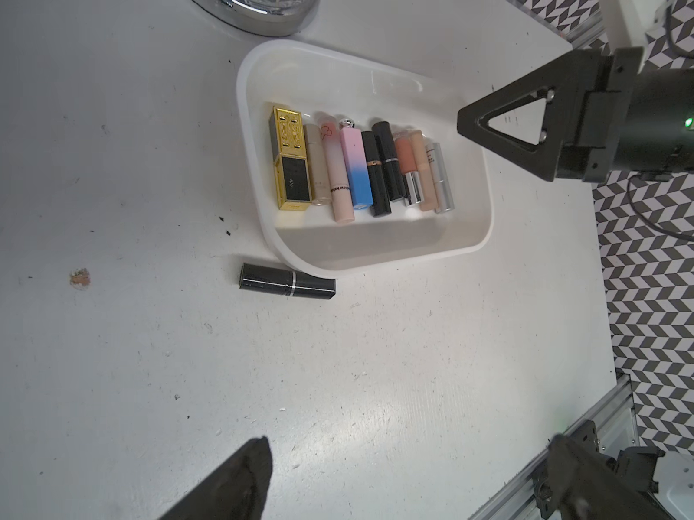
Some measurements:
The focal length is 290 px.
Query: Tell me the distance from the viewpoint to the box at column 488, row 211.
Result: It's 346 mm away.
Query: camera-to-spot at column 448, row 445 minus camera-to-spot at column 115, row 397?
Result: by 107 mm
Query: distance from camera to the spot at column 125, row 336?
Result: Close to 232 mm.
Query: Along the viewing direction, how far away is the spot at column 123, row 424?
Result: Depth: 224 mm.
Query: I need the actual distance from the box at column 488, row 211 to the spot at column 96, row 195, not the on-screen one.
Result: 367 mm
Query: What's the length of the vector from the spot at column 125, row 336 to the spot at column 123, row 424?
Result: My estimate is 57 mm.
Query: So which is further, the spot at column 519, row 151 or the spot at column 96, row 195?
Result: The spot at column 96, row 195 lies farther out.
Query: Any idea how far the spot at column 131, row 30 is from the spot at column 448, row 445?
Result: It comes to 476 mm.
